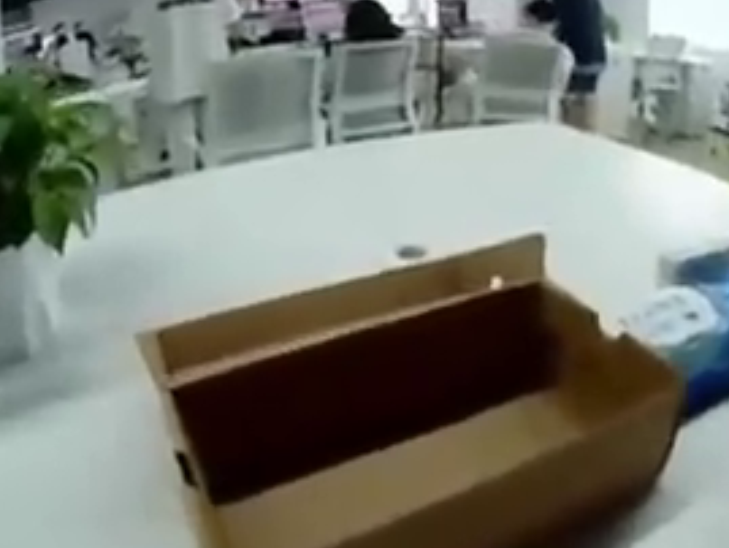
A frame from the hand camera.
<question>how far away is the spot at 722,343 from the camera in this shot</question>
<answer>approx. 39.3 cm</answer>
<question>Estimate depth: the spot at 264,294.</question>
<answer>approx. 63.3 cm</answer>
<question>How far does the spot at 115,9 sit from the spot at 291,164?</question>
<answer>approx. 631.3 cm</answer>
<question>Tell me the distance between the shoe box at pixel 410,440 and the spot at 722,343.</question>
<answer>approx. 26.3 cm</answer>
<question>From the camera's point of view, which is nearer: the spot at 115,9 or the shoe box at pixel 410,440?</question>
<answer>the shoe box at pixel 410,440</answer>
